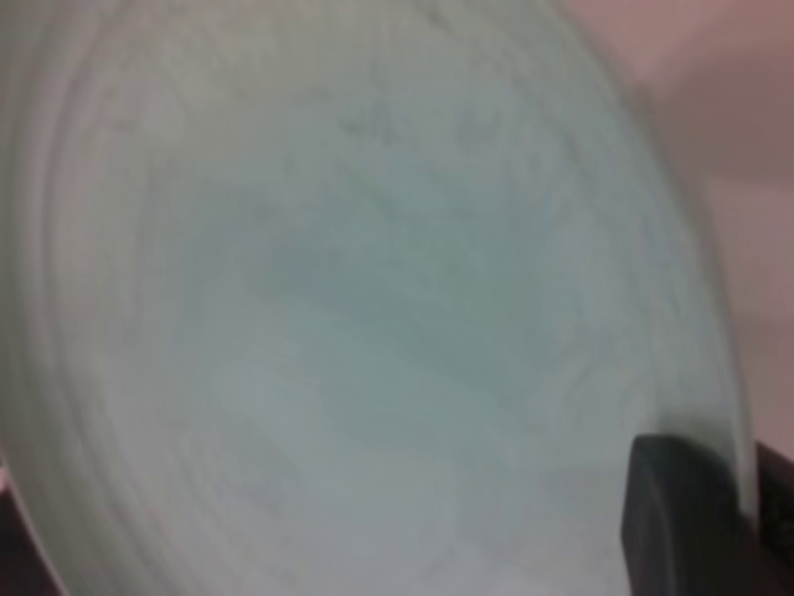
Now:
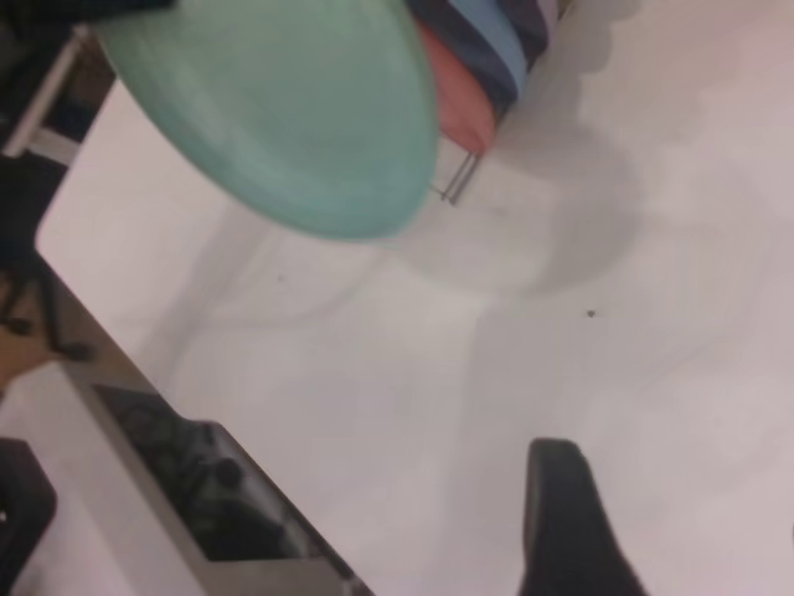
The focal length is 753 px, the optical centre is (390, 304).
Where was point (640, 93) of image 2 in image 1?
out of view
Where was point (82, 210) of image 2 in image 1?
out of view
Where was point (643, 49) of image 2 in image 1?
out of view
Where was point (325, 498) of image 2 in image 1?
out of view
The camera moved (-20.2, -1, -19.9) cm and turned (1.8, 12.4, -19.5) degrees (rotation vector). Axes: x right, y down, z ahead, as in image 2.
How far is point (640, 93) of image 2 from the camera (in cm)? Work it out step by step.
Same point in image 1: out of view, so can't triangulate
Depth ~ 47.9 cm
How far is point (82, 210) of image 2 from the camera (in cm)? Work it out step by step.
Same point in image 1: out of view, so can't triangulate
Depth ~ 89.2 cm
